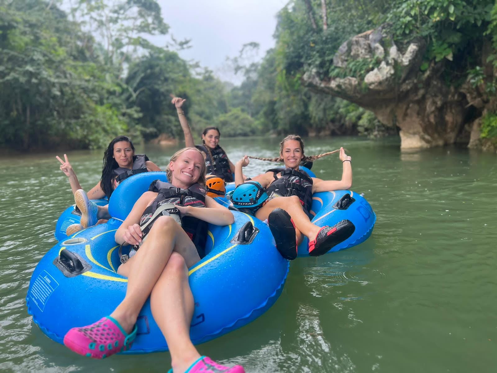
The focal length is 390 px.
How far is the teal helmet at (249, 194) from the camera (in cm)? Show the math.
Endpoints: (230, 195), (268, 195)
Real span ~ 32.6 cm
Apparent span = 268 - 230 = 38 px
Depth = focal length * real span / apparent span = 390 * 32.6 / 38 = 334.6 cm
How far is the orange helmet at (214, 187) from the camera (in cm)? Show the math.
Endpoints: (214, 175), (214, 197)
Real span ~ 21.9 cm
Apparent span = 197 - 175 = 22 px
Depth = focal length * real span / apparent span = 390 * 21.9 / 22 = 388.2 cm
